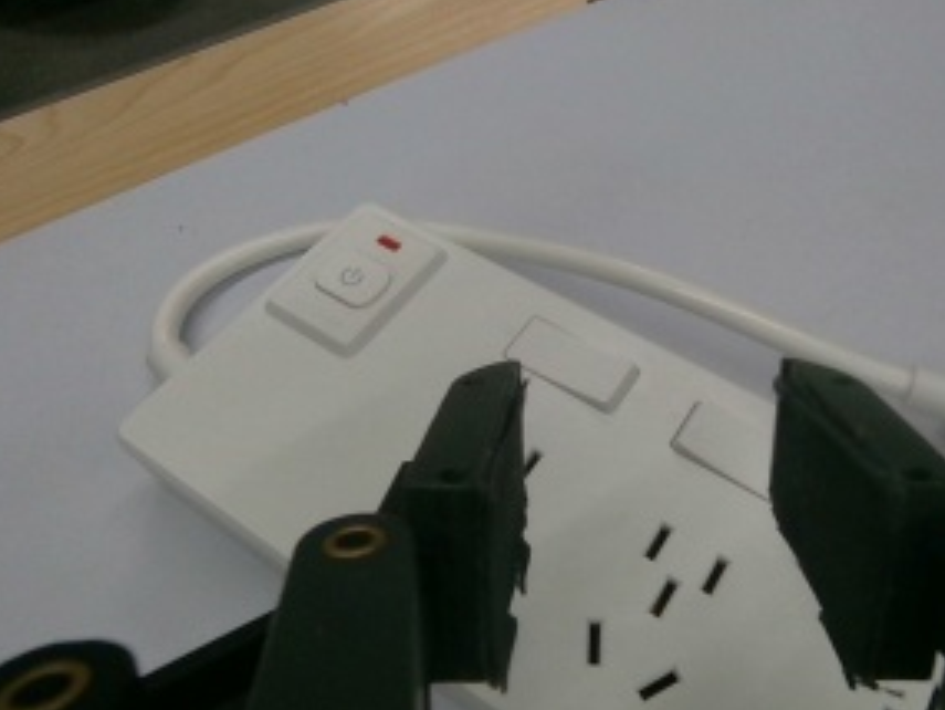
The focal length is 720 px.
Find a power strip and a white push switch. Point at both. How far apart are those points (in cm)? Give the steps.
Power strip: pixel (678, 678), depth ≈ 13.0 cm
White push switch: pixel (575, 366), depth ≈ 16.3 cm
Offset across the image ≈ 6.0 cm
Depth offset = 16.3 − 13.0 = 3.3 cm
Total distance = √(offset across the image² + depth offset²) = √(6.0² + 3.3²) = 6.8 cm
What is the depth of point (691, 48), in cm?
27.3
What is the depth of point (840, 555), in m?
0.084
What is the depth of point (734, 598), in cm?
13.8
